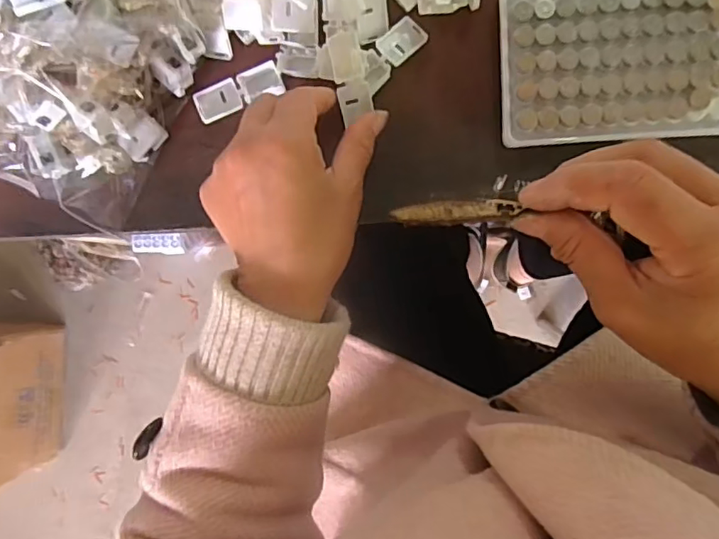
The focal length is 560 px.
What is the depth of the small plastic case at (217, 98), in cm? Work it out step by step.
Edge pixels: (197, 111), (239, 91)
Physical span ≈ 2.9 cm
Span in pixels = sqrt((239 - 197)^2 + (111 - 91)^2) = 47 px
Distance from the camera = focal length * physical span / span in pixels = 560 * 2.9 / 47 = 34.6 cm
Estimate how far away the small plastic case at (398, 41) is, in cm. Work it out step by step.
Edge pixels: (382, 57), (419, 26)
Physical span ≈ 2.9 cm
Span in pixels = sqrt((419 - 382)^2 + (57 - 26)^2) = 48 px
Distance from the camera = focal length * physical span / span in pixels = 560 * 2.9 / 48 = 33.8 cm
